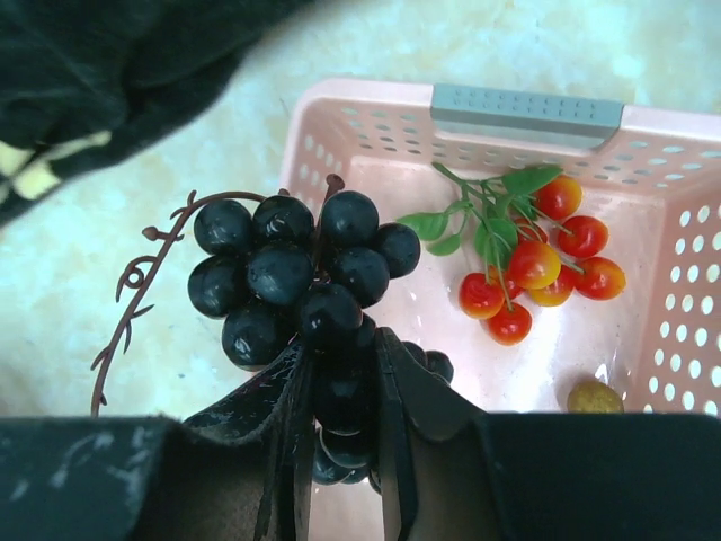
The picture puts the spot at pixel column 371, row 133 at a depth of 0.24 m.
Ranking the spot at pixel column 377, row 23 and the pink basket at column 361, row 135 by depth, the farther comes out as the spot at pixel column 377, row 23.
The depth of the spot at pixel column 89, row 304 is 0.33 m.
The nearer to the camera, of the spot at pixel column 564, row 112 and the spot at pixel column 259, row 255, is the spot at pixel column 259, row 255.
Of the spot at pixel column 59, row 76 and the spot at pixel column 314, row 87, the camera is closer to the spot at pixel column 314, row 87.
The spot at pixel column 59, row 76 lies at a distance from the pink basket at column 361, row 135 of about 0.17 m.
